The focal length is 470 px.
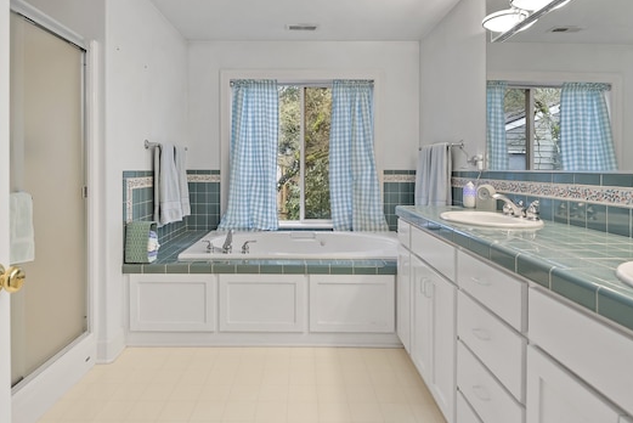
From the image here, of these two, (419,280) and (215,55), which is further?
(215,55)

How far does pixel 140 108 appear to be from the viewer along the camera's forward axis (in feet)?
9.98

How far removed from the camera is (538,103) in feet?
7.26

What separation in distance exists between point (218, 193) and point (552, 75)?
113 inches

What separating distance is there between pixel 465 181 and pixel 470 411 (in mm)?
1943

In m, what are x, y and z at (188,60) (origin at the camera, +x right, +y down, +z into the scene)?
(-1.12, -1.32, 4.10)

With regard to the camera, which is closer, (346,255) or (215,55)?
(346,255)

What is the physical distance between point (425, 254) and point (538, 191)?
633mm

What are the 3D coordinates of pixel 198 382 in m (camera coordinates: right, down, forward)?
(-0.62, 0.89, 2.43)

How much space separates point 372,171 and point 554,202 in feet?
7.02

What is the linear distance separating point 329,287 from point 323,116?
1935 millimetres

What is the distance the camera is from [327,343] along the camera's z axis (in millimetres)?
2965

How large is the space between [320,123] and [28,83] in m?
2.67

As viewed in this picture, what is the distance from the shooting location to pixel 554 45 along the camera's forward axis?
209cm

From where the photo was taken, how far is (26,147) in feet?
6.55

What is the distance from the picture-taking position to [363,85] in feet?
13.6

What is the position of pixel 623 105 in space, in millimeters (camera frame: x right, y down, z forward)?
(1118, -387, 1736)

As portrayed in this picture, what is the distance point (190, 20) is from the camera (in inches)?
140

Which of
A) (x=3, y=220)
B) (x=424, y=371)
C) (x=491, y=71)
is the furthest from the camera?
(x=491, y=71)

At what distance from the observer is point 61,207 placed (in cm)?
228

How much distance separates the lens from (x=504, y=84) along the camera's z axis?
2.53 meters

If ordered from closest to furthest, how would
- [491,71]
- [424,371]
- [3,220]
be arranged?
[3,220]
[424,371]
[491,71]

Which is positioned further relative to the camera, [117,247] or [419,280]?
[117,247]
